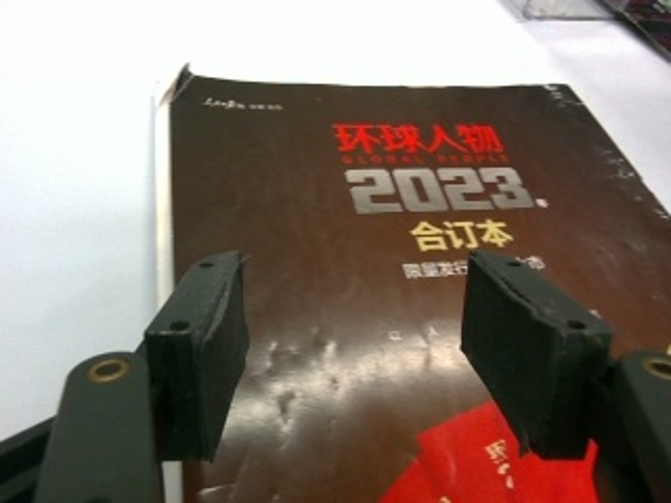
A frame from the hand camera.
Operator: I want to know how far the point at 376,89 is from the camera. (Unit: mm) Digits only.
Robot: 218
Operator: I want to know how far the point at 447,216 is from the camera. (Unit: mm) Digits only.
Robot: 178
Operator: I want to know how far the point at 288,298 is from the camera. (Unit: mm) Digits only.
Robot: 144
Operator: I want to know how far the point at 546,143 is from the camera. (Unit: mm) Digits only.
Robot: 216
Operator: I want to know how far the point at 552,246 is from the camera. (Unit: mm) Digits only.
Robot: 180
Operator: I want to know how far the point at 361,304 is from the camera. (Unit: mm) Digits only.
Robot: 148
